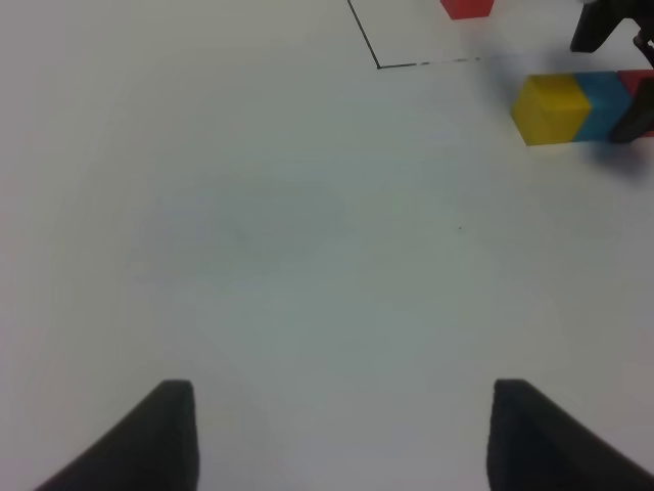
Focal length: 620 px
1. Depth order question: does the surface at <261, 123> come after the surface at <345, 270> going away from the camera? Reply YES or NO.
YES
2. Along the viewing direction, how far away is the surface at <463, 392>, in centimetres? Digits only.
36
3. How far does the surface at <463, 392> sit from the surface at <261, 123>, in centimetres? Digits only.
25
4. Say the depth of the surface at <212, 214>. Use centimetres. Digits only.
42
5. Quick one: depth of the surface at <313, 40>, in centimetres? Digits only.
54
6. From this vantage point, how far off is the surface at <514, 60>, in centimetres? Digits only.
54
7. How far is the surface at <313, 40> to the surface at <514, 60>, in centimetres? Digits only.
18
